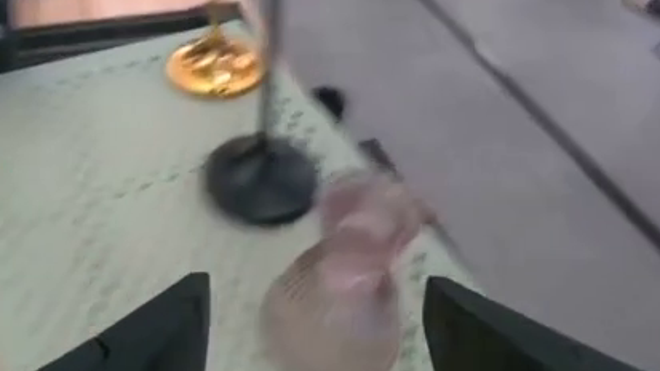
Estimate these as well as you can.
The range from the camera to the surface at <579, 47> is 2.45 metres.
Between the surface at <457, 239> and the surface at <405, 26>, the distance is 1.14 metres.
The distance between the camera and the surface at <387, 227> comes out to 0.19 metres.
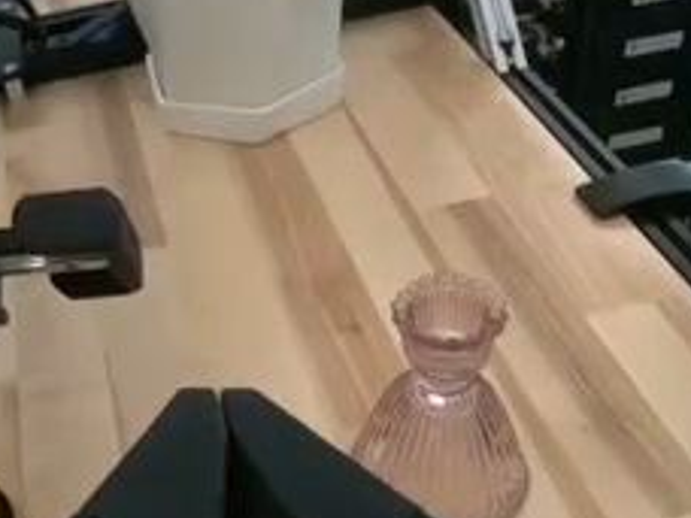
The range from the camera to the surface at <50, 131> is 0.66 metres.
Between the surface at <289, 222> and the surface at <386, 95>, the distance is 0.15 metres.
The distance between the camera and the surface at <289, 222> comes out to 0.57 metres.
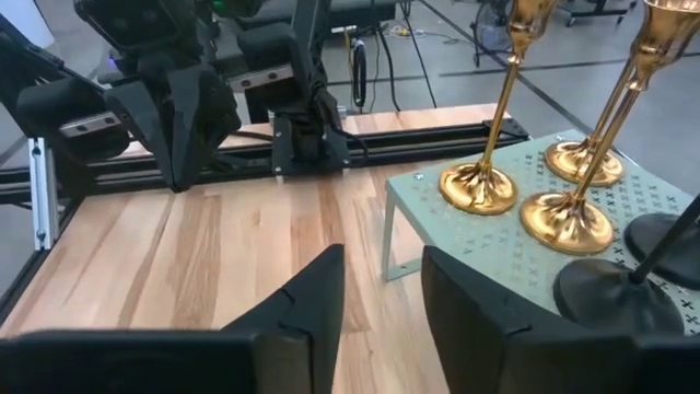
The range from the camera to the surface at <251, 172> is 0.57 metres.
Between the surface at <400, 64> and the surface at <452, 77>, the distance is 0.47 metres.
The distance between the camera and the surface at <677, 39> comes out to 0.18 metres.
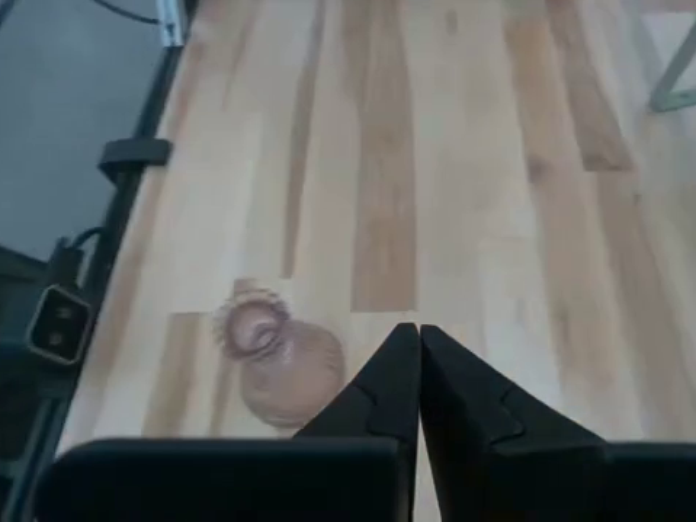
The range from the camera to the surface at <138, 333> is 0.34 metres.
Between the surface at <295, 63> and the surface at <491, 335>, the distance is 0.31 metres.
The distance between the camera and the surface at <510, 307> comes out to 0.31 metres.
